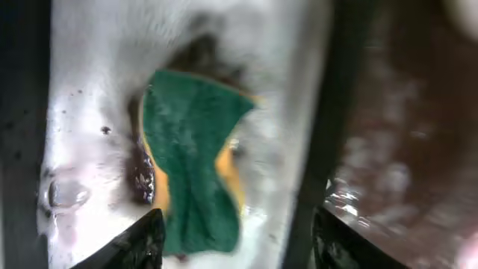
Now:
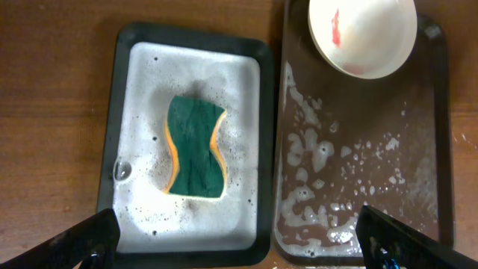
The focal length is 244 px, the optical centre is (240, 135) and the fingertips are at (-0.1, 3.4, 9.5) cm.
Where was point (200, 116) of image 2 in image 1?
[207, 120]
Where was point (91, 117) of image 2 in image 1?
out of view
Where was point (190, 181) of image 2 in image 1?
[186, 228]
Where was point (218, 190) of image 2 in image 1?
[230, 243]
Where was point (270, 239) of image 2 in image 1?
out of view
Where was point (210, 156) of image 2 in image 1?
[220, 192]
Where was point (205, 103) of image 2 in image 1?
[219, 92]
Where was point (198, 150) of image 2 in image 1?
[199, 178]
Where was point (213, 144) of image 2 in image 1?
[227, 169]
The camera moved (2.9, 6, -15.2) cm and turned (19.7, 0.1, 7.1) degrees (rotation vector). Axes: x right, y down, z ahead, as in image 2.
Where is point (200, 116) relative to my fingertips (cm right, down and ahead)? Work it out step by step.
In image 1: (207, 120)
Lens distortion: small
Without the rotation = (207, 120) rotated by (-19.7, -0.1, -7.1) degrees = (209, 210)
Disparity in y = 210 − 116 = 94 px
Pixels from centre = 210 − 135 = 75 px
Depth = (focal length × move down − pixels from centre × move ahead) / disparity = (244 × 6 − 75 × (-15.2)) / 94 = (1464 − (-1140)) / 94 = 2604 / 94 = 27.7 cm
Right of the camera = (x − centre x) × depth / focal length = (200 − 240) × 27.7 / 244 = -4.5 cm
Down from the camera = (y − centre y) × depth / focal length = (116 − 135) × 27.7 / 244 = -2.2 cm
From the fingertips = (right, down, depth) − fingertips = (-4.5, -2.2, 27.7) − (-0.1, 3.4, 9.5) = (-4.4, -5.6, 18.2) cm
Between the fingers? no
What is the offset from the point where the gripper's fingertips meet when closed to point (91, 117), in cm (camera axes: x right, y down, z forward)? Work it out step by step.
In image 1: out of view, so can't triangulate
Depth by eye ≈ 28.8 cm
Right of the camera ≈ -17.8 cm
Down from the camera ≈ -2.1 cm
From the fingertips = (right, down, depth) − fingertips = (-17.8, -2.1, 28.8) − (-0.1, 3.4, 9.5) = (-17.7, -5.5, 19.3) cm
Between the fingers? no
